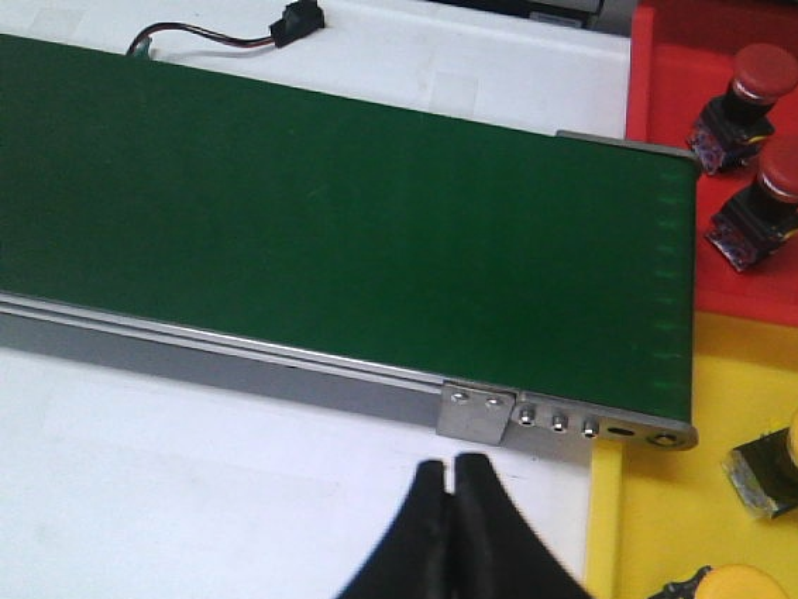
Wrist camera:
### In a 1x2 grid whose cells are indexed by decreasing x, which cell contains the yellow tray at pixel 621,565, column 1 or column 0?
column 0

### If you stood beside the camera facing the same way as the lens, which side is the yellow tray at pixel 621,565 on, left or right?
right

